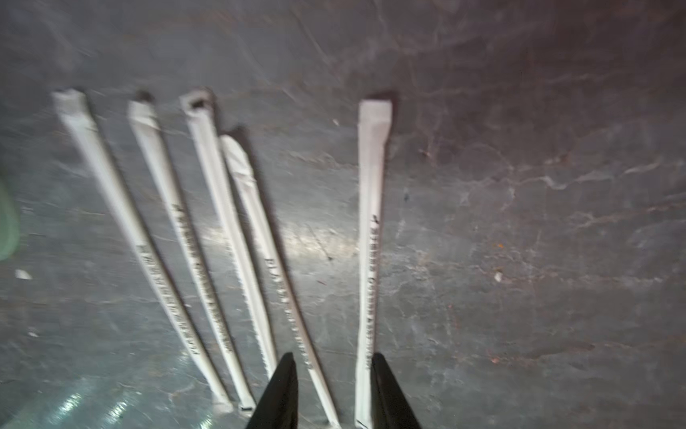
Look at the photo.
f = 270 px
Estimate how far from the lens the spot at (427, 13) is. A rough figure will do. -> roughly 11 cm
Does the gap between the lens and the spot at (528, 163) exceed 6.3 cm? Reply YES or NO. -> YES
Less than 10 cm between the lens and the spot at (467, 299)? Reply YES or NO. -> NO
